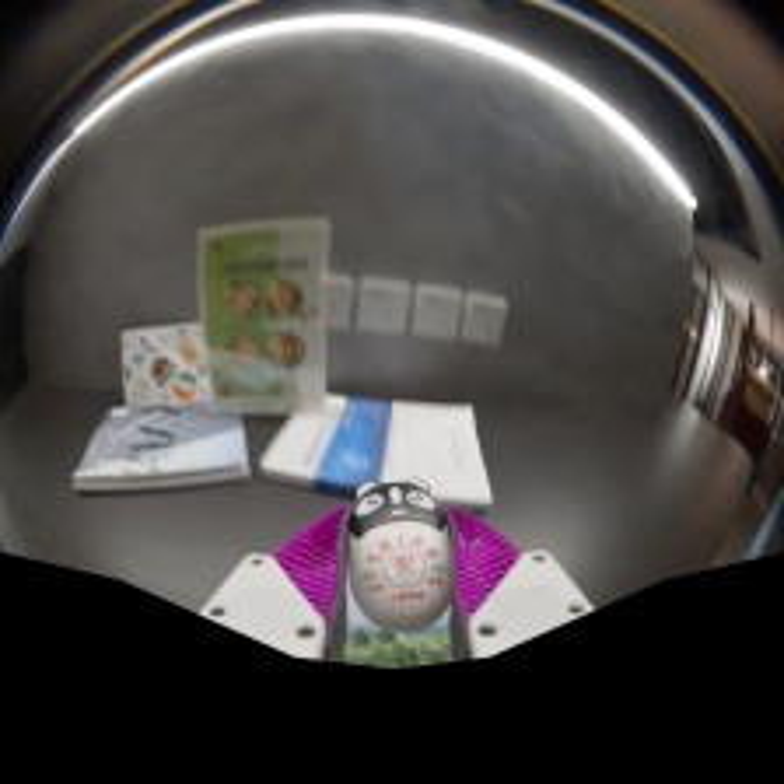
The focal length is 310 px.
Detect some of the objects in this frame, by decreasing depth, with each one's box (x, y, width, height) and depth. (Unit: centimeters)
white wall socket: [462, 290, 46, 56]; 58.5 cm
white wall socket: [413, 284, 49, 56]; 56.2 cm
white wall socket: [357, 276, 53, 60]; 54.2 cm
white wall socket: [326, 273, 28, 59]; 51.6 cm
white patterned card: [122, 322, 88, 88]; 46.0 cm
white and blue book: [259, 396, 235, 115]; 43.5 cm
green menu sign: [200, 217, 129, 196]; 41.9 cm

